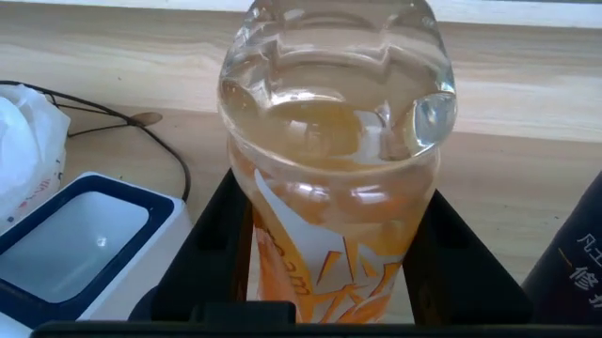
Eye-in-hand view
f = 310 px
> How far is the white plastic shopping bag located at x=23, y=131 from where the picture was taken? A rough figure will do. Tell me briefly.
Maybe 12 inches.
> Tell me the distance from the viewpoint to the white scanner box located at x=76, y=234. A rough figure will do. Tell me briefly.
I'd say 7 inches.
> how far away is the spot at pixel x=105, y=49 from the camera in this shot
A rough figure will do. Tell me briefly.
17 inches.
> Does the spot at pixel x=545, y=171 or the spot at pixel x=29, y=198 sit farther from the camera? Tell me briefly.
The spot at pixel x=545, y=171 is farther.
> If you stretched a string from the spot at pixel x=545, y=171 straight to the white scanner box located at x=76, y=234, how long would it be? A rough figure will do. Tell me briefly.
It comes to 19 inches.
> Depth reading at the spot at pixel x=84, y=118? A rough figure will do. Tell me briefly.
The depth is 18 inches.
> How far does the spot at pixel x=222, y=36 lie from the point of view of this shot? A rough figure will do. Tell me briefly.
Looks like 16 inches.
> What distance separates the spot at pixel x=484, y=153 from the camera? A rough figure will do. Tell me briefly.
That's 16 inches.
